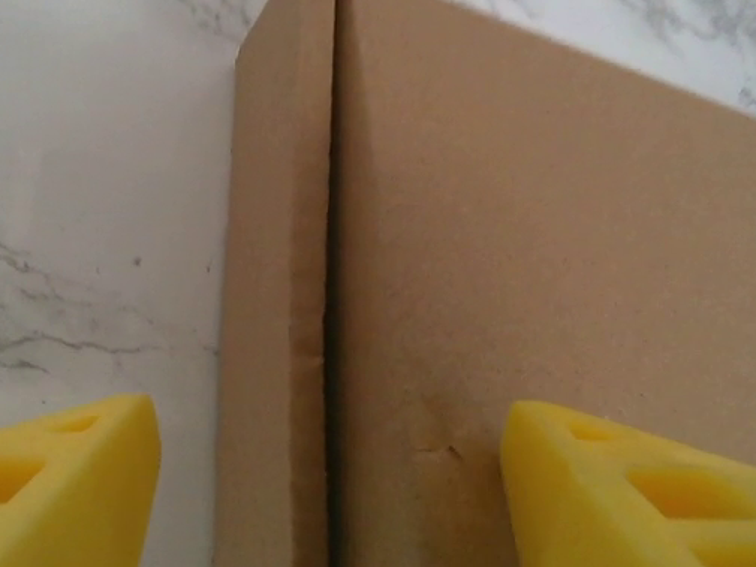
<question>need to line the fingers up with the box seen at (560, 229), which way, left or right? Tell me briefly.</question>
<answer>The box seen at (560, 229)? right.</answer>
<question>Compute the distance along the gripper's forward axis from the finger tips to the box seen at (560, 229). Tell me briefly.</question>
<answer>Roughly 4.5 cm ahead of the tips.</answer>
<question>Looking at this wrist-camera photo, should the end effector go up or down to be pointed right at the box seen at (560, 229)? Tell me briefly.</question>
<answer>It's up.</answer>
<question>Could you work out the full three-part move from my fingertips to the cardboard seen at (271, 558)? Reply in plain English.</question>
<answer>To get to the cardboard seen at (271, 558): 1.1 cm to the left, 3.2 cm down and 0.3 cm back.</answer>
